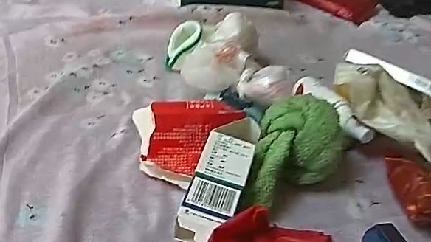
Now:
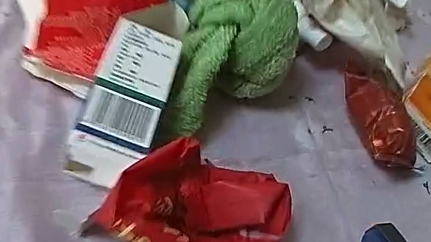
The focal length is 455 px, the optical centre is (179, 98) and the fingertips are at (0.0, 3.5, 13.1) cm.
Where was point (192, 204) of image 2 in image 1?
out of view
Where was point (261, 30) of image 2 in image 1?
[311, 131]
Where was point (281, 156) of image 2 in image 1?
[336, 225]
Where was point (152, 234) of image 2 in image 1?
out of view
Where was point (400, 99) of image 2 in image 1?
[430, 172]
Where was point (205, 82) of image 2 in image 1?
[273, 172]
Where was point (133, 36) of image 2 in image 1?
[220, 143]
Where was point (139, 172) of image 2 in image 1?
[224, 231]
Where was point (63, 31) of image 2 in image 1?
[169, 143]
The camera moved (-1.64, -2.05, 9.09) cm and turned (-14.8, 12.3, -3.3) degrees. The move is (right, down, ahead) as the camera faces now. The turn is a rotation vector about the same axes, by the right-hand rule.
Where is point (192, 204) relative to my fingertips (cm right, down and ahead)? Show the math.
Same point in image 1: out of view, so can't triangulate
Estimated depth ≈ 19.4 cm
Right of the camera = (x − centre x) × depth / focal length = (192 − 179) × 19.4 / 455 = 0.6 cm
Down from the camera = (y − centre y) × depth / focal length = (204 − 98) × 19.4 / 455 = 4.5 cm
From the fingertips = (right, down, depth) − fingertips = (0.6, 4.5, 19.4) − (0.0, 3.5, 13.1) = (0.6, 1.0, 6.3) cm
Is that point where the fingertips would close? no
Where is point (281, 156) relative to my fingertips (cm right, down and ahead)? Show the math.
Same point in image 1: (336, 225)
Lens distortion: too large to triangulate
Estimated depth ≈ 25.6 cm
Right of the camera ≈ 5.9 cm
Down from the camera ≈ 3.3 cm
From the fingertips = (right, down, depth) − fingertips = (5.9, 3.3, 25.6) − (0.0, 3.5, 13.1) = (5.9, -0.2, 12.5) cm
Is that point where the fingertips would close? no
